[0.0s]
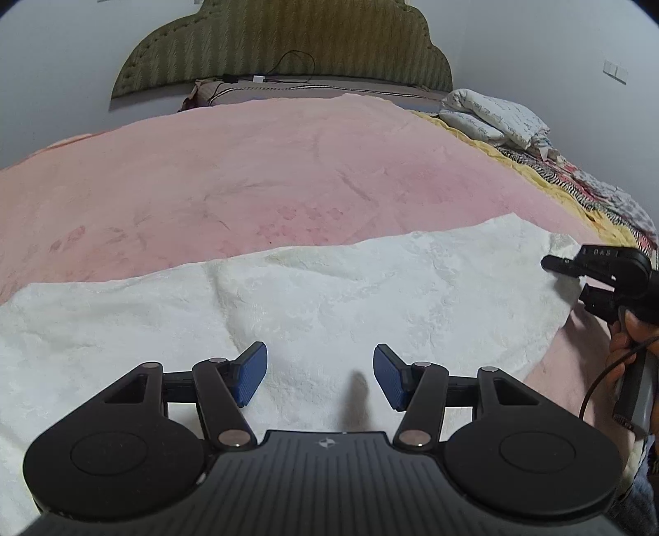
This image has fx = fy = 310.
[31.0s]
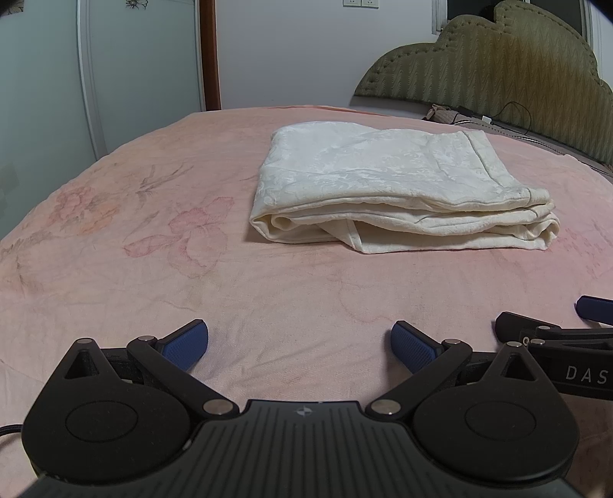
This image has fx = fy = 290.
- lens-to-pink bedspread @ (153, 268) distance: 18 centimetres.
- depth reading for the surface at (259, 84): 126 centimetres.
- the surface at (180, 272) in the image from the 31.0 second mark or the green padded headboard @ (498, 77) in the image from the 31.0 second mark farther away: The green padded headboard @ (498, 77) in the image from the 31.0 second mark.
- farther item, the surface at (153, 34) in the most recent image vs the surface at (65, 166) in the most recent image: The surface at (153, 34) in the most recent image.
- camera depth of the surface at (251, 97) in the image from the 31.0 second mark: 131 centimetres.
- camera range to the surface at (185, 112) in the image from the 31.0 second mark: 114 centimetres.
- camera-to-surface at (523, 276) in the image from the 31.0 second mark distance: 17 centimetres.
